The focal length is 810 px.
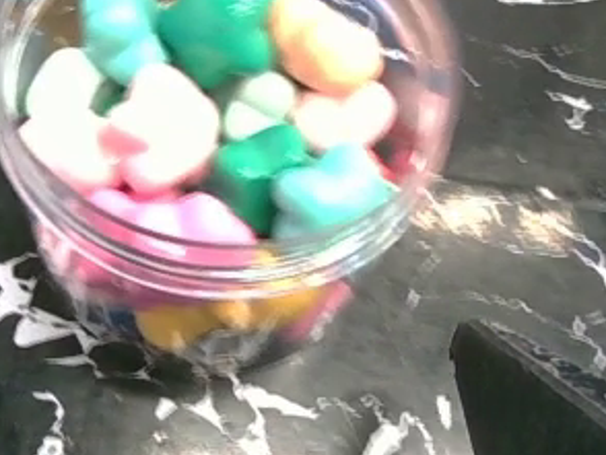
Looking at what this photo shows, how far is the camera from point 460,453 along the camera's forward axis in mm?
179

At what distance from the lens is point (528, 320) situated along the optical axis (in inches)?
7.70

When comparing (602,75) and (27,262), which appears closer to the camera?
(27,262)

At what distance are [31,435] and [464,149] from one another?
128mm

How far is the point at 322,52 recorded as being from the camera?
15.7 centimetres

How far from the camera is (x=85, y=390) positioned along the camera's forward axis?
17.0 cm

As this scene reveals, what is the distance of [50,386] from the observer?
0.17 m

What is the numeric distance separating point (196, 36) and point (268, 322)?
57 mm

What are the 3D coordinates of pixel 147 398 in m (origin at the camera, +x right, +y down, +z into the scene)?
(-0.034, 0.037, 0.172)

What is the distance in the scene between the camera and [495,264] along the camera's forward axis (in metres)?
0.20

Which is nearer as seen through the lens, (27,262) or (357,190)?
(357,190)

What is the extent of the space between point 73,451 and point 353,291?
0.07 metres

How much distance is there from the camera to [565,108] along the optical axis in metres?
0.23

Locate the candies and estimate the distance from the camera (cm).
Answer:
(219, 124), 15.3 cm

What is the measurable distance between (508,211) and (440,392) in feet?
0.17

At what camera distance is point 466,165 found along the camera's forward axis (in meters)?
0.21

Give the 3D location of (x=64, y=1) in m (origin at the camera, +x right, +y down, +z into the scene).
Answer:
(-0.047, -0.045, 0.154)

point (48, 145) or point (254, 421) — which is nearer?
point (48, 145)
